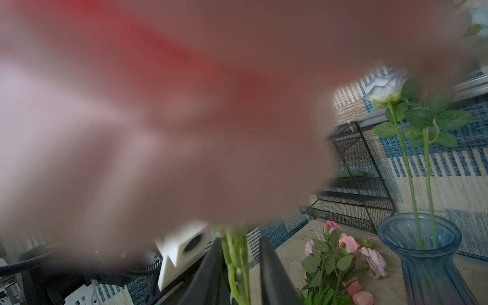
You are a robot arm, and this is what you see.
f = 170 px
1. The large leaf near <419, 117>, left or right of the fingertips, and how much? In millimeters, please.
right by 324 mm
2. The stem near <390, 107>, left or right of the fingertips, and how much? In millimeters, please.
right by 312 mm
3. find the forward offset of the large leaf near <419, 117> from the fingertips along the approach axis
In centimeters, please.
roughly 24.7 cm
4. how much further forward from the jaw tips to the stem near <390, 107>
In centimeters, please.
roughly 30.2 cm
